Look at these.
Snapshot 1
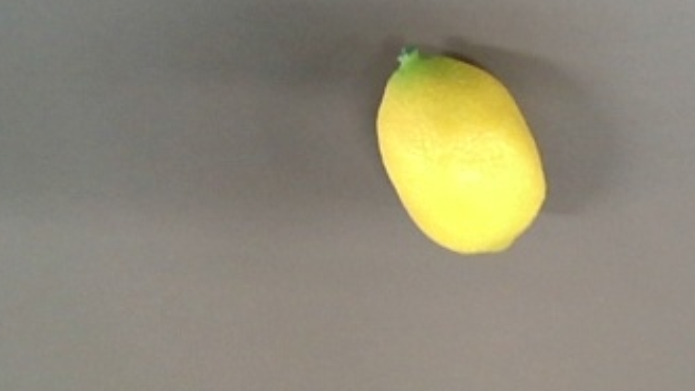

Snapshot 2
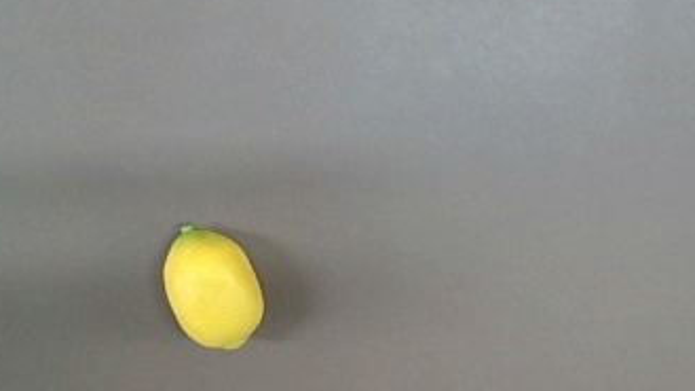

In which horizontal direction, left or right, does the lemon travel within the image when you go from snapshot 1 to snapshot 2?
left
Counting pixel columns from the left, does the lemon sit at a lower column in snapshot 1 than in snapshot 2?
no
